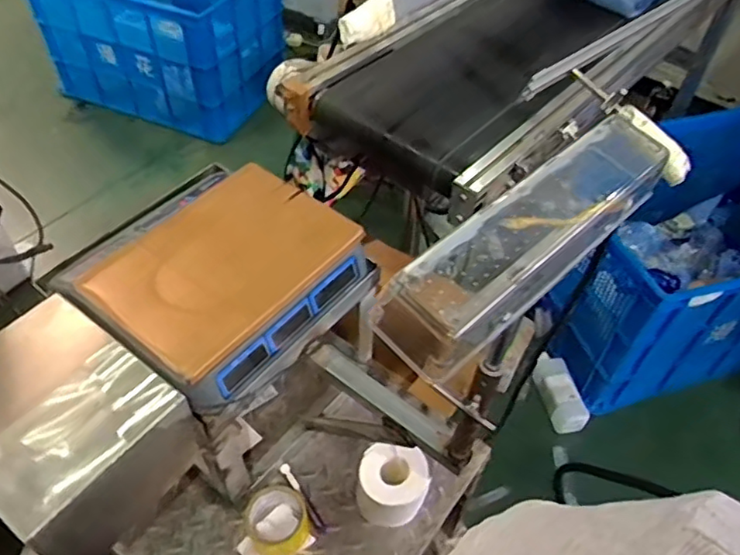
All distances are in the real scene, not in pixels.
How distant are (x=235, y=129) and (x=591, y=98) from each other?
169.6 centimetres

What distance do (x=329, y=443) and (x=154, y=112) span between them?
1825 mm

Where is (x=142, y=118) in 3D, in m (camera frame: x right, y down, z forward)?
(-0.891, -0.625, 2.409)

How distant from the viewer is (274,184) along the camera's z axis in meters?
0.893

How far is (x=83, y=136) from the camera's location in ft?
7.986

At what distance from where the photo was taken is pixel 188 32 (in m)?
2.132

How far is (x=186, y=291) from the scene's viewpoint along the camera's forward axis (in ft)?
2.517

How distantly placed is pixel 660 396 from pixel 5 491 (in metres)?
1.760

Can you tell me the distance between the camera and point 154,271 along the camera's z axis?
2.554 feet

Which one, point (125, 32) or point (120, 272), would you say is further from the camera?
point (125, 32)

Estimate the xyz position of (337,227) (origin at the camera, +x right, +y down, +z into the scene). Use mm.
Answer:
(-45, -70, 857)

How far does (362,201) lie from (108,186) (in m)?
0.909

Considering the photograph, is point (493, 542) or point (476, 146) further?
point (476, 146)

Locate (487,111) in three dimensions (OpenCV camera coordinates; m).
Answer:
(0.191, -0.269, 0.994)

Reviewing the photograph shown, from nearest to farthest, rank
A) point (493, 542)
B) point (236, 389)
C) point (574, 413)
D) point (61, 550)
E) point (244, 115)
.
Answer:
point (493, 542) → point (61, 550) → point (236, 389) → point (574, 413) → point (244, 115)

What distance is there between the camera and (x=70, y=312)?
77.8 centimetres

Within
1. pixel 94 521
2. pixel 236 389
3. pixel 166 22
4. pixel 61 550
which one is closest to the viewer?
pixel 61 550

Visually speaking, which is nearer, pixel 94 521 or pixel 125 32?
pixel 94 521

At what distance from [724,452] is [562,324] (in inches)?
25.85

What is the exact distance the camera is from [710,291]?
1355mm

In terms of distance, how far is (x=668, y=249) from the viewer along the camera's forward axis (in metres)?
1.914

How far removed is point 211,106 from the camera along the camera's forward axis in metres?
2.305

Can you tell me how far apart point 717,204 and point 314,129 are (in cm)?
157.5
